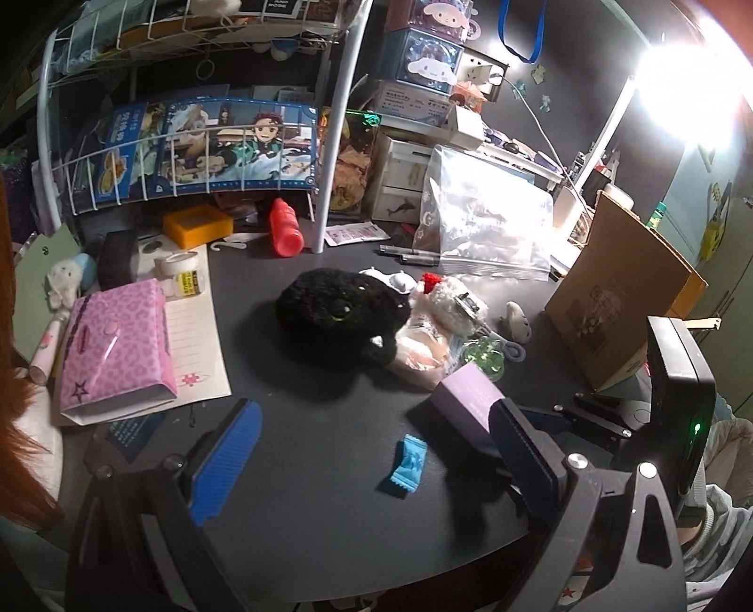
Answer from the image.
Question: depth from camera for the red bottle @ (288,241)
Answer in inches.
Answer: Approx. 11.4 in

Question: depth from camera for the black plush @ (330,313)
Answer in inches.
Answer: Approx. 7.7 in

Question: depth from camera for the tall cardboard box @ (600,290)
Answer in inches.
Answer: Approx. 9.8 in

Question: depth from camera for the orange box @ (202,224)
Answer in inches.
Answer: Approx. 10.6 in

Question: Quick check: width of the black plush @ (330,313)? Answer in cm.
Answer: Approx. 9.4 cm

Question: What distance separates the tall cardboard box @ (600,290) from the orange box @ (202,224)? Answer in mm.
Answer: Approx. 451 mm

